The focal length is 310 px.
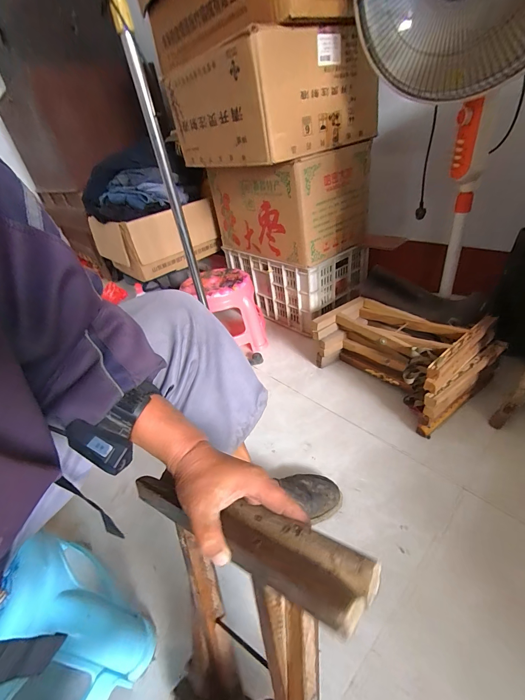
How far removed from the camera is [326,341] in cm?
94.1

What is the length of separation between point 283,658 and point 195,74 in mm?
1212

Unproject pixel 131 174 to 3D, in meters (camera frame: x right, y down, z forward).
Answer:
(-0.521, -0.694, 1.223)

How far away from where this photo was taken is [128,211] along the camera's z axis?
1.256 m

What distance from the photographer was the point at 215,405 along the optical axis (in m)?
0.498

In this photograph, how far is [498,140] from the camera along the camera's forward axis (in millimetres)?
818

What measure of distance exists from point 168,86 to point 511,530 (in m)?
1.454

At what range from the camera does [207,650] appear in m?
0.379

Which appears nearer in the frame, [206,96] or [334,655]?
[334,655]

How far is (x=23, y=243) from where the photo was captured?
24.6cm

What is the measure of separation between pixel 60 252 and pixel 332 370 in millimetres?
869

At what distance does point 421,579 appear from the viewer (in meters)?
0.518

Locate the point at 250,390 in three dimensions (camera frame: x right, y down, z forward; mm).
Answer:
(-21, 72, 544)

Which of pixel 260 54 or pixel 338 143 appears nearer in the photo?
pixel 260 54

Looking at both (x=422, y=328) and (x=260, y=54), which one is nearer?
(x=260, y=54)

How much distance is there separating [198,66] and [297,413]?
98.2cm

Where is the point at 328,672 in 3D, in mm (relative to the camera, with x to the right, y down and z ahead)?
(97, 472, 452)

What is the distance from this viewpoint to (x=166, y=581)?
58.7cm

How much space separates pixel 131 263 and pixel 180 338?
0.959 metres

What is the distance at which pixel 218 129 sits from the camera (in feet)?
2.879

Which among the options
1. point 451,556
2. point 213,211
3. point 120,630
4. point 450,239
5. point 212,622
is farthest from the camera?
point 213,211

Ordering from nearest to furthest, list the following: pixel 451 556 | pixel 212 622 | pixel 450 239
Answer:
pixel 212 622 < pixel 451 556 < pixel 450 239

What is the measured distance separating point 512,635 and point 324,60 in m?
1.203
